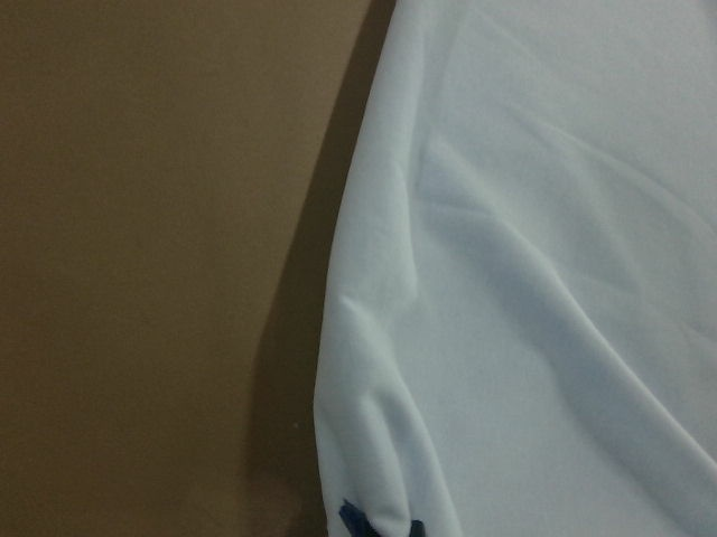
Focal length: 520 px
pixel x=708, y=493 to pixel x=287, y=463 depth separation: 0.06 meters.
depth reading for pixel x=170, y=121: 0.17 meters.
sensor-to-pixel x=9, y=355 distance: 0.14 meters.
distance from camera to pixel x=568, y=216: 0.22 meters.
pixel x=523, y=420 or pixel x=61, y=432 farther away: Pixel x=523, y=420.
